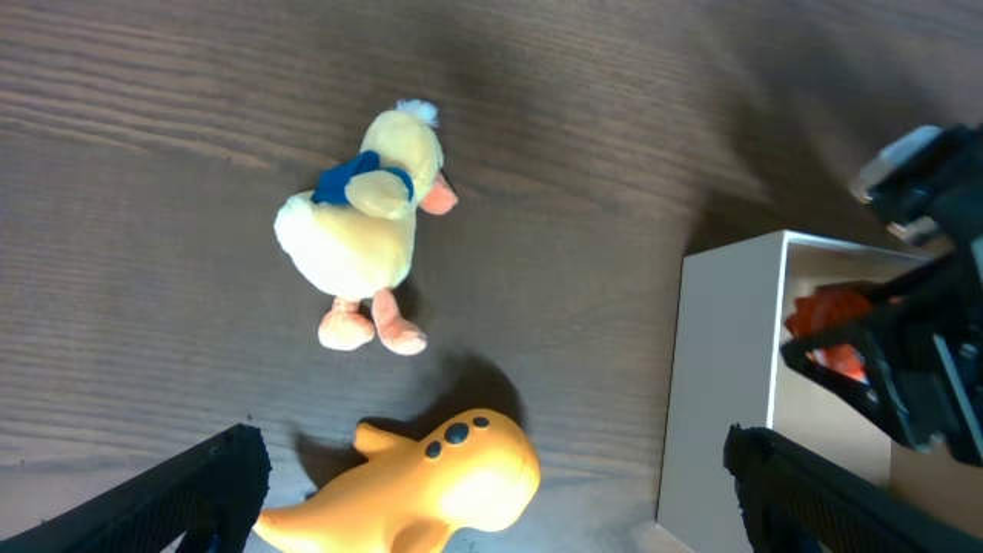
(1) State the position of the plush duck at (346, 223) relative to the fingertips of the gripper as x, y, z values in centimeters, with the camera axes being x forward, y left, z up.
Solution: (16.8, 7.8, 6.3)
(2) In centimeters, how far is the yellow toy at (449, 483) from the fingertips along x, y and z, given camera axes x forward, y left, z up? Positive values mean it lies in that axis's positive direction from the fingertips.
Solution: (16.3, 2.3, -7.2)
